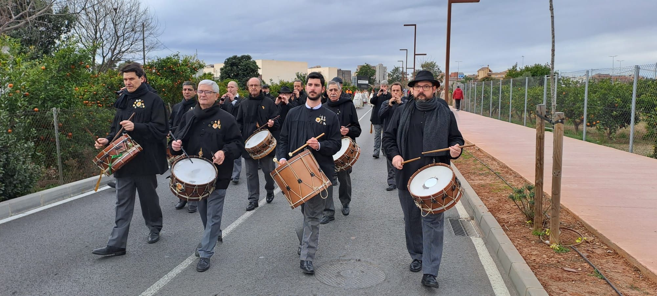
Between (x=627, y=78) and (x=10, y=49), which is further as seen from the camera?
(x=627, y=78)

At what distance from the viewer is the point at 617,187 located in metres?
7.82

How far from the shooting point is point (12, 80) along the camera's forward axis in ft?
30.4

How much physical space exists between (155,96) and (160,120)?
31 cm

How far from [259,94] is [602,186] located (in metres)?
6.00

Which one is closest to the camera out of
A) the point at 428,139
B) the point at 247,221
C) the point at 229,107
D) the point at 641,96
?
the point at 428,139

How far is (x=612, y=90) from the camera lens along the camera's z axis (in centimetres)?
1364

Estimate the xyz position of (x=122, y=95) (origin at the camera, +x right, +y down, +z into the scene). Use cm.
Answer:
(-233, -59, 532)

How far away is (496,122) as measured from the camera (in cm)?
2363

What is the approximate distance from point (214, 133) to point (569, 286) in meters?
3.78

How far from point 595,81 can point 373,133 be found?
912 cm

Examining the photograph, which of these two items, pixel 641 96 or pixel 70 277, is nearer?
pixel 70 277

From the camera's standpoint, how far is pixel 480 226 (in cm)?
634

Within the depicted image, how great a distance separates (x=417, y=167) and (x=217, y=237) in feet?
7.35

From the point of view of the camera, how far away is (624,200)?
6943 millimetres

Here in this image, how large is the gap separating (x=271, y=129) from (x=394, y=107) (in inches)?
87.7

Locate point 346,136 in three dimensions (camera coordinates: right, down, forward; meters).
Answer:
(0.27, -0.17, 7.18)

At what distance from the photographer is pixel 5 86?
9028 millimetres

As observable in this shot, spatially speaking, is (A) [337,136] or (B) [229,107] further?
(B) [229,107]

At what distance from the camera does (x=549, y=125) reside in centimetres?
2038

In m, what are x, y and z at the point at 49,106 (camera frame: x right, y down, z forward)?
(-6.05, -0.90, 10.18)

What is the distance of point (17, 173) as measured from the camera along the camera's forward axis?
23.7ft

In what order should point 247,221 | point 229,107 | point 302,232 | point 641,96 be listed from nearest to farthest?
point 302,232 < point 247,221 < point 229,107 < point 641,96
